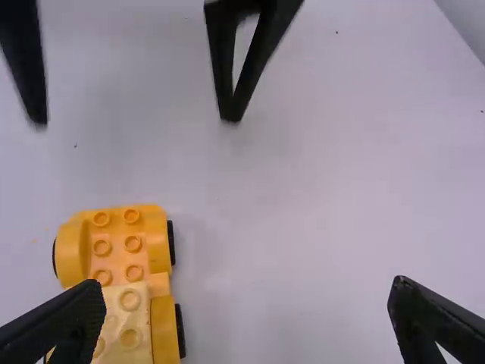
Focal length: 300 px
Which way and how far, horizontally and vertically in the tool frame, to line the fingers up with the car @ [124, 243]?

6.4 cm to the left, 2.4 cm down

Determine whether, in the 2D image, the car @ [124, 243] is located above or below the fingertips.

above

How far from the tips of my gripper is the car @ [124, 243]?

9.0 cm

